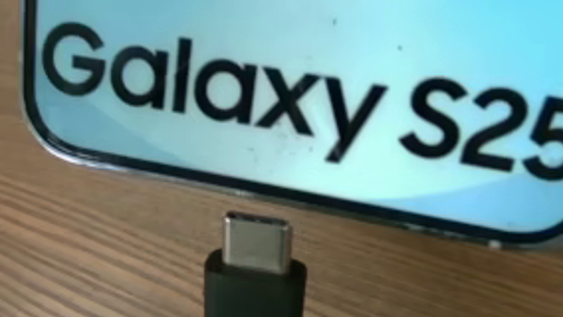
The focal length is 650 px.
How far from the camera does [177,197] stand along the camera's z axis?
29.9 cm

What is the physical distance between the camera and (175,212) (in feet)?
0.981

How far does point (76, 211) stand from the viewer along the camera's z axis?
32.1 centimetres

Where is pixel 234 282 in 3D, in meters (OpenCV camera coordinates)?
(-0.006, 0.016, 0.080)

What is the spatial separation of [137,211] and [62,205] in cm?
4.7

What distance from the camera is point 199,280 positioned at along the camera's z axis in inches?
11.57

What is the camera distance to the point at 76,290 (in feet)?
1.054

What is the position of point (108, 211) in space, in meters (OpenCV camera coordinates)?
(-0.086, 0.026, 0.313)

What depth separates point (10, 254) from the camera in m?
0.337

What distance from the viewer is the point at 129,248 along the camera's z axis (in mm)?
308

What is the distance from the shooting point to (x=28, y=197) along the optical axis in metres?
0.333

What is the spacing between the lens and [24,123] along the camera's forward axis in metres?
0.333

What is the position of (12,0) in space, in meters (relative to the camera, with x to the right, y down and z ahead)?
(-0.141, -0.082, 0.336)
